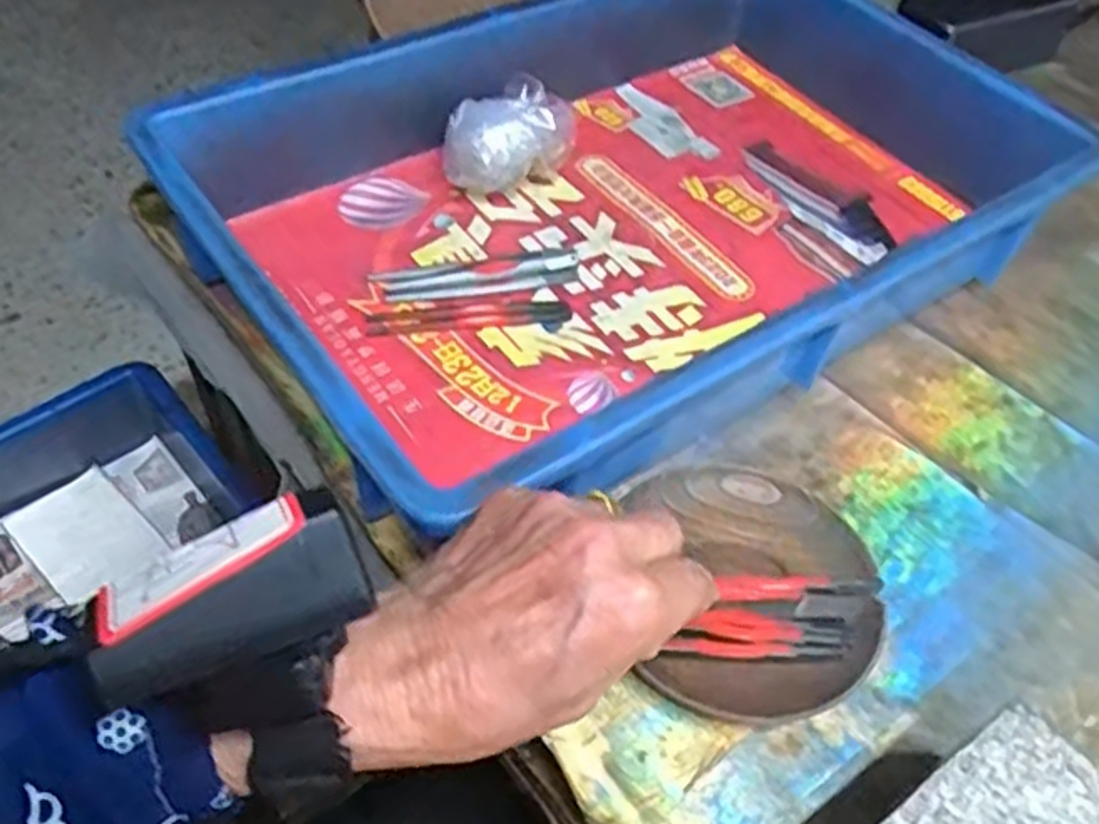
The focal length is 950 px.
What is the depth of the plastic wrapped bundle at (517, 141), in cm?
53.9
